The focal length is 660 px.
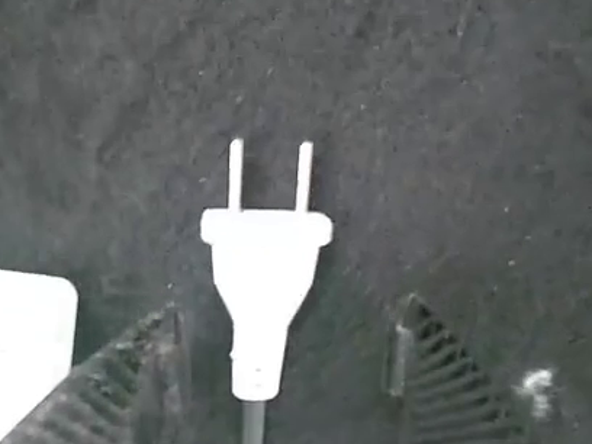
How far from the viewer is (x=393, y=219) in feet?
0.454

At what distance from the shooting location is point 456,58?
0.136m

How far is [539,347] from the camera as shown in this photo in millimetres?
148

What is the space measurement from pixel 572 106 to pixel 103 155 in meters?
0.096

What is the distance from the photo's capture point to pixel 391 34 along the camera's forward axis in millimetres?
133

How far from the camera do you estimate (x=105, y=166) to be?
0.128 metres

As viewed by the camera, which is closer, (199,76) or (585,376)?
(199,76)

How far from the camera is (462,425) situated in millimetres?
99

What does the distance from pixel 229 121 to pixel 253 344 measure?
0.045m

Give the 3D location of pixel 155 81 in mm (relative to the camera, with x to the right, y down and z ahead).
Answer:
(-27, -27, 127)

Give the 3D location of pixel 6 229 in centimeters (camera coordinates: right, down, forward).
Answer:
(-5.7, 0.2, 12.7)

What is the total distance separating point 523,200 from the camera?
0.142 m

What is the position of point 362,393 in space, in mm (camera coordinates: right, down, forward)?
(14, 37, 143)

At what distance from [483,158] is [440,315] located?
0.034 m

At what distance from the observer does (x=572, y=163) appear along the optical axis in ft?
0.469

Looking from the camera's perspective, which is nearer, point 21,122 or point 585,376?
point 21,122

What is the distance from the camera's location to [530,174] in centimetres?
14.2

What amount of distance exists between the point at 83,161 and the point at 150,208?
0.016 m

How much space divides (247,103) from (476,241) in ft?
0.184

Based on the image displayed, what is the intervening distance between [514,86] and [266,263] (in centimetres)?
6.2
